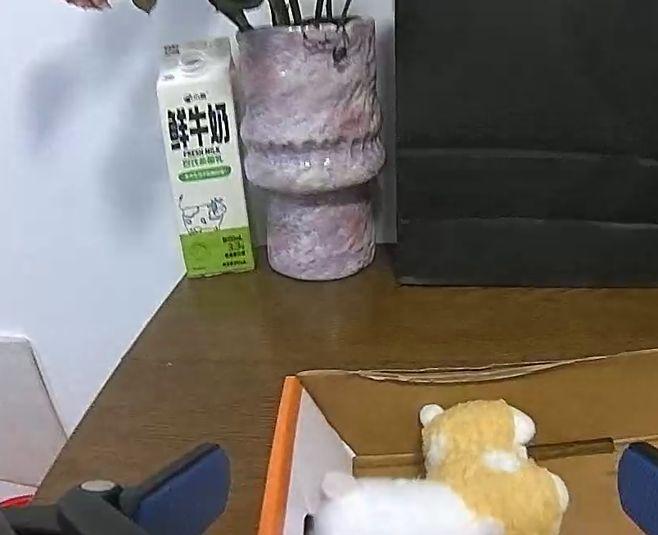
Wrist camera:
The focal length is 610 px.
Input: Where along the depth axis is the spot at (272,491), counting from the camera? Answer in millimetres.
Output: approx. 254 mm
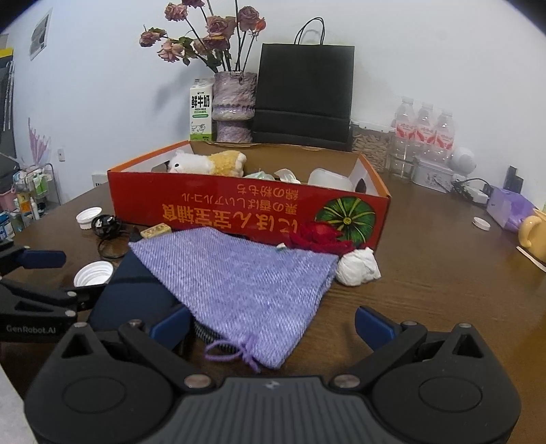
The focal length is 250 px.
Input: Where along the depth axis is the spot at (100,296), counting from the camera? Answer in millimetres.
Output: approx. 152 mm
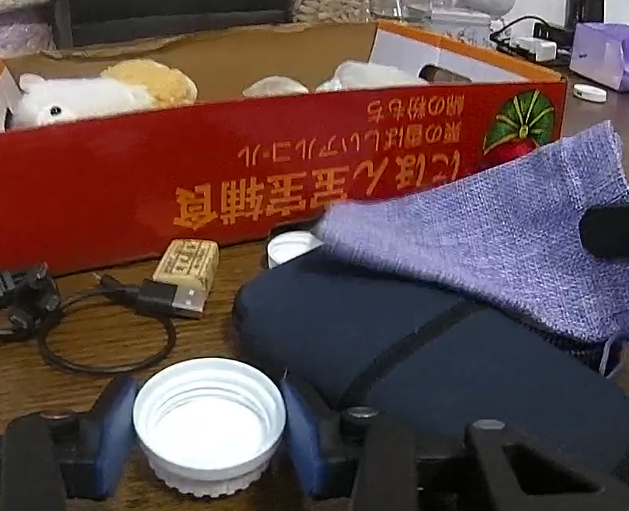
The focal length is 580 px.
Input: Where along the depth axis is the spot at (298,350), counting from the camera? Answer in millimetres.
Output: approx. 178 mm
